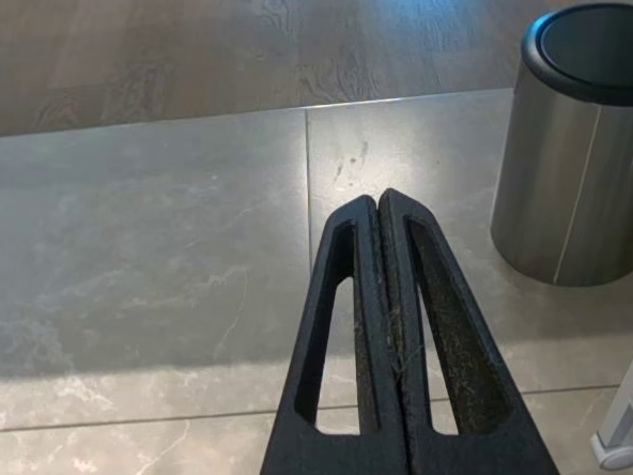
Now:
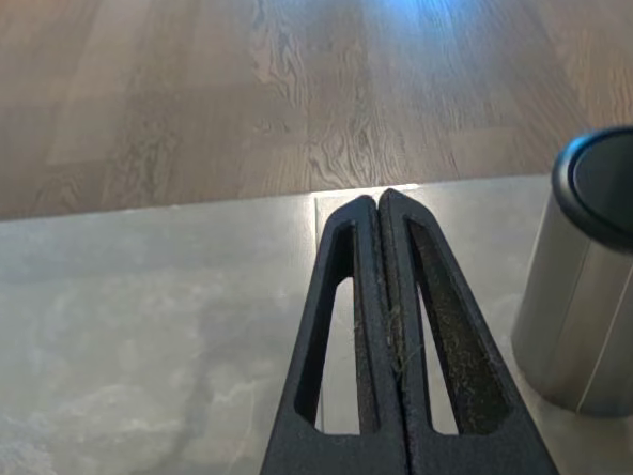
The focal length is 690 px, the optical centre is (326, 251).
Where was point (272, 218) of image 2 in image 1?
[264, 128]
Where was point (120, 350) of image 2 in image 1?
[121, 241]
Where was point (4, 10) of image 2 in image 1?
out of view
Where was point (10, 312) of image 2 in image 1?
[15, 212]
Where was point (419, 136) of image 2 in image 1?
[404, 57]
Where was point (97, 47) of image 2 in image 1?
out of view
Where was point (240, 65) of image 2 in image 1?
[233, 0]
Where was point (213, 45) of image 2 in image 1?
out of view
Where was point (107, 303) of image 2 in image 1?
[108, 202]
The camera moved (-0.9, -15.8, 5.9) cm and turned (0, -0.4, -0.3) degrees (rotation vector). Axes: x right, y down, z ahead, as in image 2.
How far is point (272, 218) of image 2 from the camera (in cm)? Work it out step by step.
Match in image 1: (264, 128)
Lens distortion: small
With the camera's turn undone = (264, 128) rotated by (0, 0.4, 0.3) degrees = (269, 128)
Disparity in y = 128 - 218 = -90 px
Pixels from centre = 128 - 251 = -123 px
Depth = (focal length × move down - pixels from centre × move ahead) / disparity = (690 × (-15.8) - (-123) × 5.9) / (-90) = (-10902 - (-725.7)) / (-90) = -10176.3 / (-90) = 113.1 cm
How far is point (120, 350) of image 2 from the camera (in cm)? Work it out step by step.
Match in image 1: (121, 241)
Lens distortion: small
With the camera's turn undone = (121, 241) rotated by (0, 0.4, 0.3) degrees = (126, 240)
Disparity in y = 240 - 350 = -110 px
Pixels from centre = 240 - 251 = -11 px
Depth = (focal length × move down - pixels from centre × move ahead) / disparity = (690 × (-15.8) - (-11) × 5.9) / (-110) = (-10902 - (-64.9)) / (-110) = -10837.1 / (-110) = 98.5 cm
